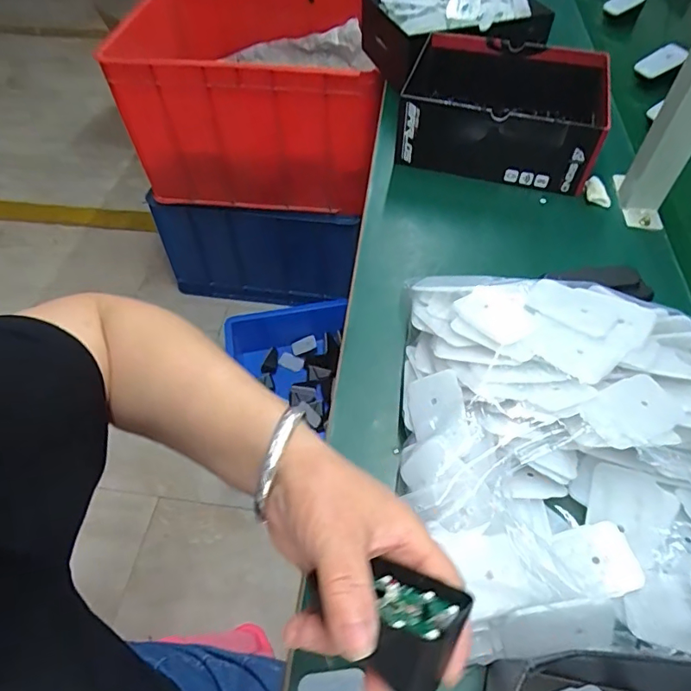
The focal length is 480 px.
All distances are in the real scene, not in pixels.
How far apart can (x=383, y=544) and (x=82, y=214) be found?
1.736 metres

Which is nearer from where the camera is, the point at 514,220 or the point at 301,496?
the point at 301,496

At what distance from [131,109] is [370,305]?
79.2cm

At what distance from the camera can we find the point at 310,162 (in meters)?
1.107

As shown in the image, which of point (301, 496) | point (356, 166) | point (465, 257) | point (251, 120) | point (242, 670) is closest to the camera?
point (301, 496)

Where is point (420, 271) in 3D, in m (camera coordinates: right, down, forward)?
(0.079, -0.078, 0.512)

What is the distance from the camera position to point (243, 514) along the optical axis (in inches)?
42.20

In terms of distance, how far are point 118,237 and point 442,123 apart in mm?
1407

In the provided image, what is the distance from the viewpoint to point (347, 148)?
1.047m

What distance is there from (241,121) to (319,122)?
0.531 feet

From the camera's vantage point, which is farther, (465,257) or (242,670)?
(465,257)

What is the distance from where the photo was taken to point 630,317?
0.382 m

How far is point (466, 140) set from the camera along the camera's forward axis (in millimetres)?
557

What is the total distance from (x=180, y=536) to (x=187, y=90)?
0.916 m

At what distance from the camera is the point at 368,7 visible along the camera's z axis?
723 millimetres

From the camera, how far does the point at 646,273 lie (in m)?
0.520

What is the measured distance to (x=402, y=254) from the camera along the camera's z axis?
1.722 feet

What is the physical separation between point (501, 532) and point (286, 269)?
1.088m

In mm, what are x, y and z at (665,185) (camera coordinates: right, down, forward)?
(351, -176, 529)

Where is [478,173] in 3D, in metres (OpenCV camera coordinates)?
(0.161, -0.209, 0.587)

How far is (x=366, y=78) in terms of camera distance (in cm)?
86.0

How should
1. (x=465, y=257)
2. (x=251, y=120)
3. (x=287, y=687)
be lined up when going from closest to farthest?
(x=287, y=687)
(x=465, y=257)
(x=251, y=120)

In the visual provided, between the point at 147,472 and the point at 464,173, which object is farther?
the point at 147,472
